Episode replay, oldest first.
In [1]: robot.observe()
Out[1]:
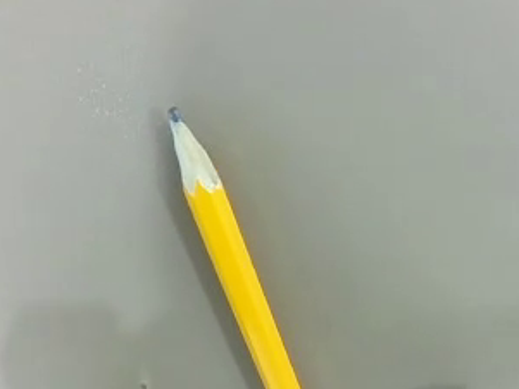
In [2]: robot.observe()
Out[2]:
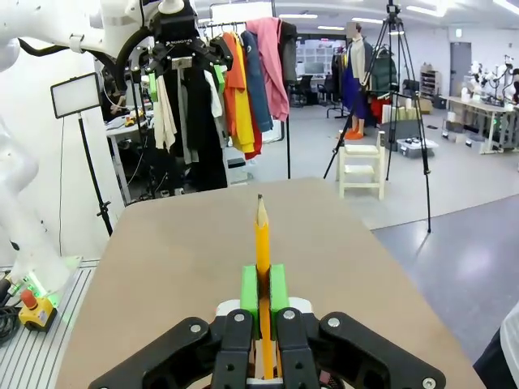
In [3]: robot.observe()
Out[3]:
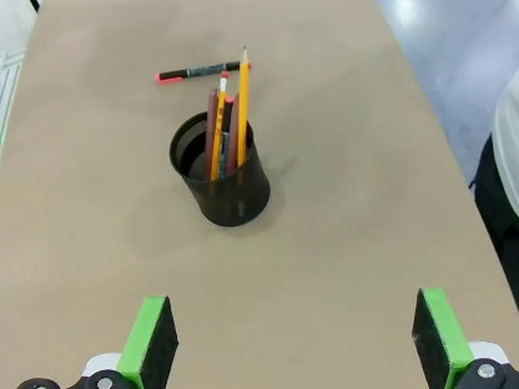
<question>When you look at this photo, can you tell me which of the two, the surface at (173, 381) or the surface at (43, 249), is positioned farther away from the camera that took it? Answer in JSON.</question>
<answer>{"answer": "surface at (43, 249)"}</answer>
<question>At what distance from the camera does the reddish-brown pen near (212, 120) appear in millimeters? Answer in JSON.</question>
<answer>{"answer_mm": 429}</answer>
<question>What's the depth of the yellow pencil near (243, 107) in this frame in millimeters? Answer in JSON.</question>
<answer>{"answer_mm": 420}</answer>
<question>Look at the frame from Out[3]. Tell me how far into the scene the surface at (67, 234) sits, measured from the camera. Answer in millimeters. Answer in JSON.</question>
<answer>{"answer_mm": 524}</answer>
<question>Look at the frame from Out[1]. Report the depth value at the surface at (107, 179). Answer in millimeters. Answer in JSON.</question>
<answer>{"answer_mm": 126}</answer>
